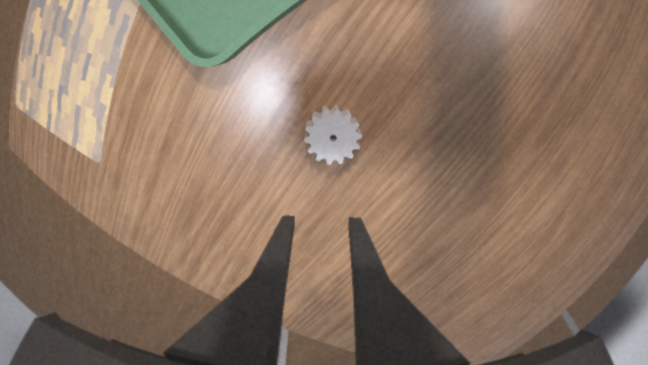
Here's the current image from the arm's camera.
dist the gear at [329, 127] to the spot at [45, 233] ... 232.6 cm
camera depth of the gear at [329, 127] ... 22.4 cm
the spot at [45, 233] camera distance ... 125.1 cm
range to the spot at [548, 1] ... 17.8 cm
